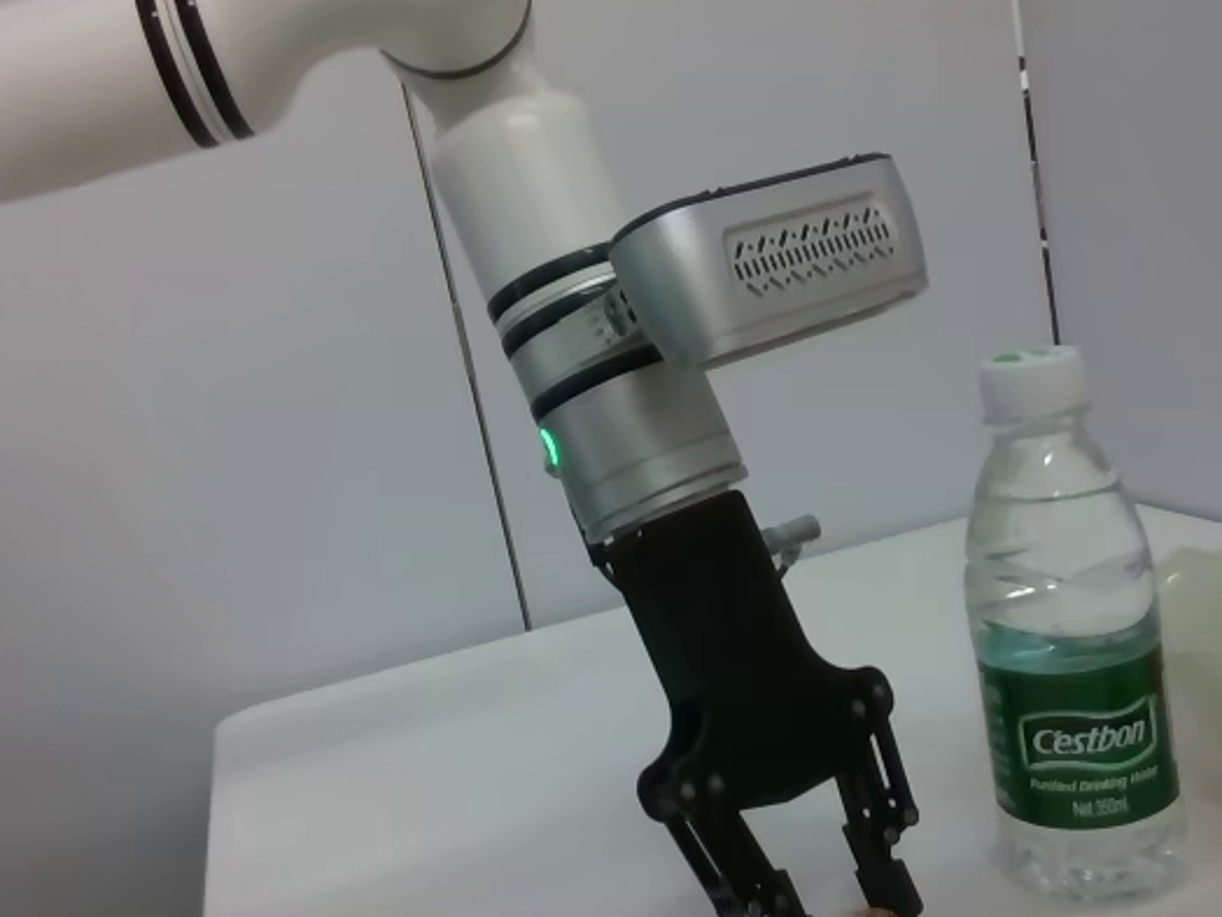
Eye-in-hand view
Hey, how wide's the bottle at (1062, 591)? I need it in centimeters. No need to be exact.
=> Approx. 6 cm.
How long is the bottle at (1062, 591) physically? I need it in centimeters. No need to be exact.
=> Approx. 18 cm.
